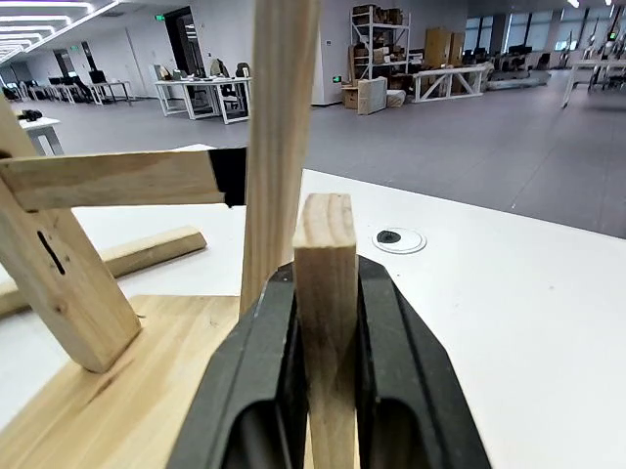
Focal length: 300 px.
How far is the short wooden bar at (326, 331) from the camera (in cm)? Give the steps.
True size: about 1.2 cm
Opposite edges: (301, 331), (355, 331)
Apparent size = 355 - 301 = 54 px
Depth = focal length * true size / apparent size = 300 * 1.2 / 54 = 6.7 cm
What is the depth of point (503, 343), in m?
0.199
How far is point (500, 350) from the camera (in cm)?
19.5
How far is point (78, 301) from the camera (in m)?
0.172
